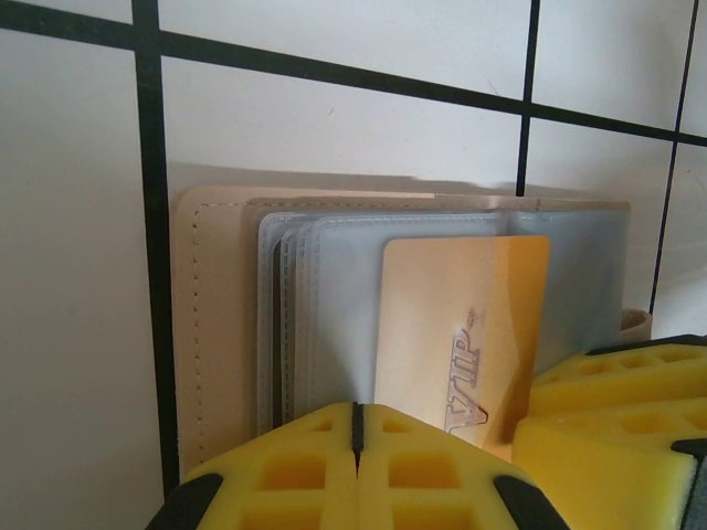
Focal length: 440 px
Query: Between the open card holder at [222, 332] and pixel [357, 170], what's the distance? Tell me briefly.
Result: My estimate is 4.4 cm.
Query: Between pixel [473, 485] and pixel [554, 160], what's the distance? Tell me briefly.
Result: My estimate is 10.8 cm.
Query: Between pixel [66, 120] and pixel [497, 48], what's the distance? Tell me briefly.
Result: My estimate is 10.1 cm.
Query: Between pixel [218, 485] and pixel [540, 251], what's the distance? Tell me briefly.
Result: My estimate is 9.8 cm.
Query: Is the open card holder at [222, 332] less than 19 cm away from where the picture was taken? Reply YES or NO.
Result: YES
